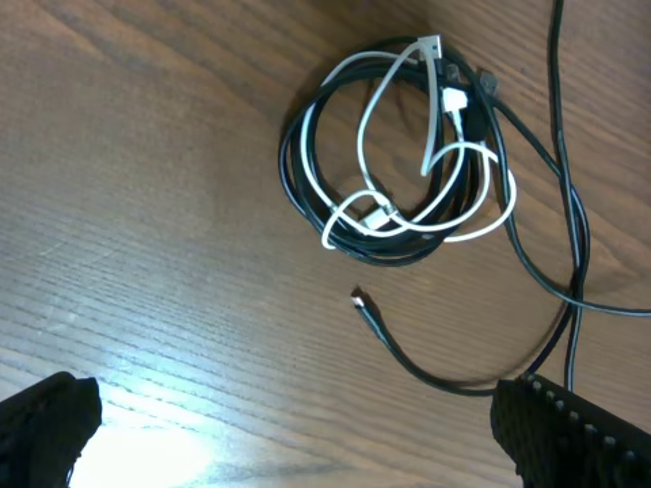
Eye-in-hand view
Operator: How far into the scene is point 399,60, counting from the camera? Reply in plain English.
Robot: Relative to the camera, point 399,60 sits at a depth of 0.249 m.
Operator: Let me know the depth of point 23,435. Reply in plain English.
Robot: The range from the camera to point 23,435 is 0.073 m.
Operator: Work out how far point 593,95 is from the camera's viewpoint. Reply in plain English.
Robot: Point 593,95 appears at a camera distance of 0.301 m.
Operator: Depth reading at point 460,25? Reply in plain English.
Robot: From the viewpoint of this photo, point 460,25 is 0.269 m away.
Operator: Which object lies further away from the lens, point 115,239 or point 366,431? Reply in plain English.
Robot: Between point 366,431 and point 115,239, the one that lies farther from the camera is point 366,431.
